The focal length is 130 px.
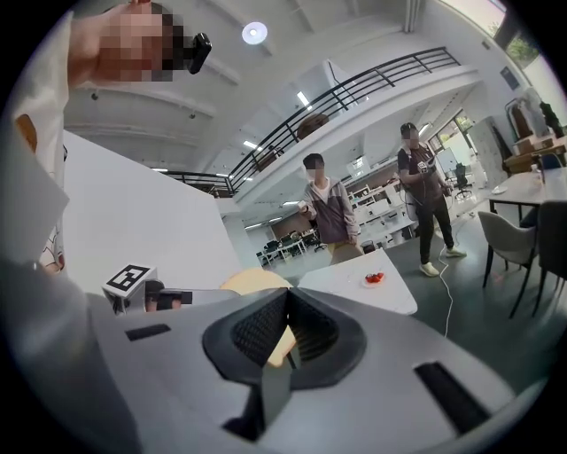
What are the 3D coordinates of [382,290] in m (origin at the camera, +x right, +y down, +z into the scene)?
(0.441, 0.313, 0.511)

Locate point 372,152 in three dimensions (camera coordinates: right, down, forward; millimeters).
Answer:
(2473, -2095, 3258)

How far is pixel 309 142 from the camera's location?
2477mm

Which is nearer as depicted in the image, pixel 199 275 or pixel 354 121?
pixel 199 275

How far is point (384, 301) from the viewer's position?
438 mm

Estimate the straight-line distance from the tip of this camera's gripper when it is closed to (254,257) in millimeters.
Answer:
5092

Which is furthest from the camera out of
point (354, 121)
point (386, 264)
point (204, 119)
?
point (204, 119)

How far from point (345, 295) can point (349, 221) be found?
77.3 centimetres

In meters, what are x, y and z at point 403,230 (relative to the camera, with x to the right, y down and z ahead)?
(2.414, 0.155, 2.281)

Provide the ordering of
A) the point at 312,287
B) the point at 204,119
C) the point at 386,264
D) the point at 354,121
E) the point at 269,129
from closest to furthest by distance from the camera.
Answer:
the point at 386,264
the point at 312,287
the point at 354,121
the point at 204,119
the point at 269,129

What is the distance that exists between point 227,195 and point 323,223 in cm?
353.2

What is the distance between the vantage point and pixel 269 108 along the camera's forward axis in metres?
3.83

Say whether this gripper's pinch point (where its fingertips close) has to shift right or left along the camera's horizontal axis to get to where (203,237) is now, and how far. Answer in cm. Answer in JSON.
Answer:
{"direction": "left", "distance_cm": 89.5}

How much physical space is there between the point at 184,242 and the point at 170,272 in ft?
1.06

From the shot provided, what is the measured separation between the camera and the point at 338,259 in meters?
1.36

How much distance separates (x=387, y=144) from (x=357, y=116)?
1.80 m

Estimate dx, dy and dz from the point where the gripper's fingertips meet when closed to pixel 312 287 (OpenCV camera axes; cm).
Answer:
(17.7, 39.7, 76.9)

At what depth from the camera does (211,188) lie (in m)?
3.70

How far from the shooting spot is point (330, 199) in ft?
4.20

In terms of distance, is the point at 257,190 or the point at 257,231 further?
the point at 257,231

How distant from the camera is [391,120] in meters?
1.87

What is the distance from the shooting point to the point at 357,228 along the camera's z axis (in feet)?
3.94

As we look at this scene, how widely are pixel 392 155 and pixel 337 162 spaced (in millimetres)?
2250

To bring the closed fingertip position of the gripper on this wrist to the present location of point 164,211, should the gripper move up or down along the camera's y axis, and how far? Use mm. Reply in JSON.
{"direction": "up", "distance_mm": 167}

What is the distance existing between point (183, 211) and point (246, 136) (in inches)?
193.69

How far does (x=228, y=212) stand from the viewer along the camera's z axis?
339.1 cm

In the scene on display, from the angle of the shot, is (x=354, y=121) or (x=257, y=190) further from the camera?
(x=257, y=190)
